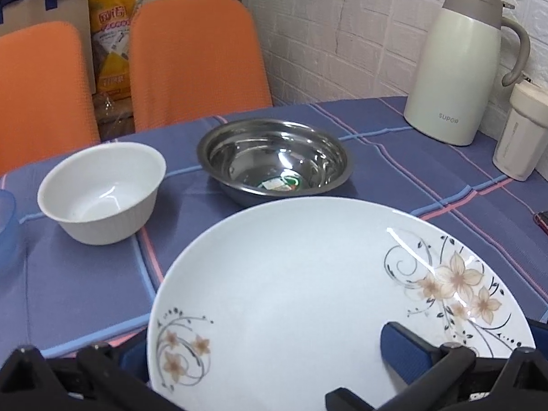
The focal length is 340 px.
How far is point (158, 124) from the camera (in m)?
0.766
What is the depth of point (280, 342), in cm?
16.1
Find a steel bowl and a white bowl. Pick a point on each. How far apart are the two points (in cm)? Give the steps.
Steel bowl: at (274, 158), depth: about 33.8 cm
White bowl: at (102, 193), depth: about 28.9 cm
Offset in the image plane: about 16.9 cm
Depth offset = 33.8 - 28.9 = 4.9 cm
Distance = sqrt(offset in the image plane^2 + depth offset^2) = sqrt(16.9^2 + 4.9^2) = 17.6 cm
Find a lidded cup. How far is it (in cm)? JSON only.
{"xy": [527, 131], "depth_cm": 37.6}
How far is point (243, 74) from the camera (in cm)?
83.0
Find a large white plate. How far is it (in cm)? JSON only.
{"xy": [295, 285], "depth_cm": 17.5}
